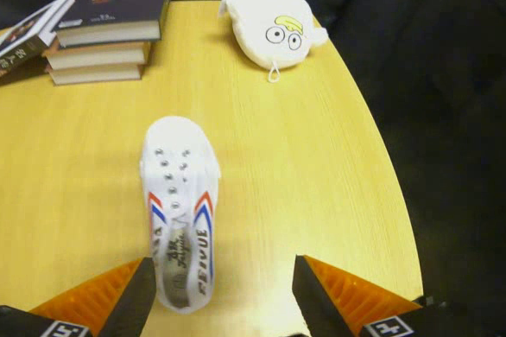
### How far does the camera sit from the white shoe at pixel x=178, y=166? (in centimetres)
Its depth is about 30.5 centimetres.

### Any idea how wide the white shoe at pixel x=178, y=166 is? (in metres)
It's about 0.064 metres across.

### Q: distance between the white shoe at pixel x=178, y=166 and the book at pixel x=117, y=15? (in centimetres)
Somewhere around 27.1 centimetres.

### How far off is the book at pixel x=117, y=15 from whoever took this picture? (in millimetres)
Roughly 343 millimetres.

